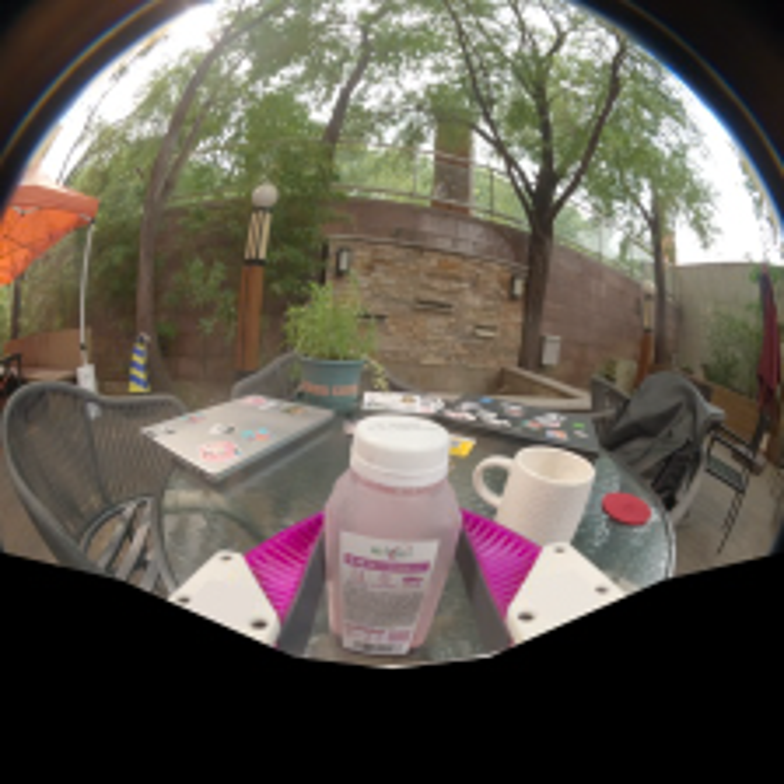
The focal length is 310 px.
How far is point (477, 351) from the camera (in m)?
3.674
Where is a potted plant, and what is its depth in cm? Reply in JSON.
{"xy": [334, 344], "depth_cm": 63.1}
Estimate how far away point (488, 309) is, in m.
3.579
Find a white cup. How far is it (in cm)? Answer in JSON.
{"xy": [544, 495], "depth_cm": 25.0}
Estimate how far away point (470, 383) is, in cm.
374.6
